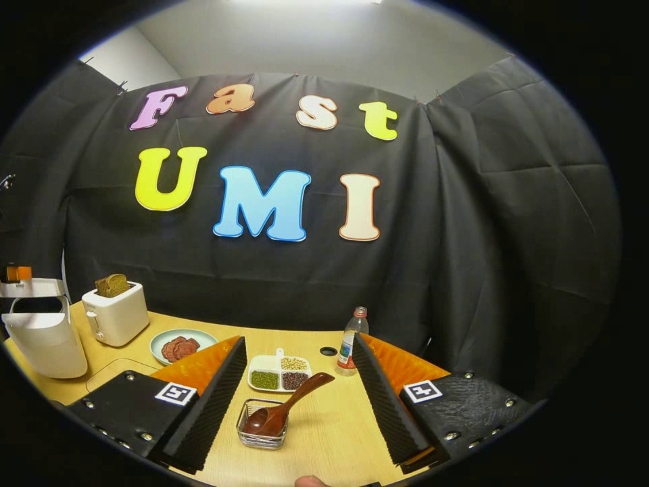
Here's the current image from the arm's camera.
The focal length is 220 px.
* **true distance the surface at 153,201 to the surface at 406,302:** 115.0 centimetres
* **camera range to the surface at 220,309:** 75.7 centimetres
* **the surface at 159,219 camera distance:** 68.8 centimetres
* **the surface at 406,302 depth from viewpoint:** 83.4 centimetres
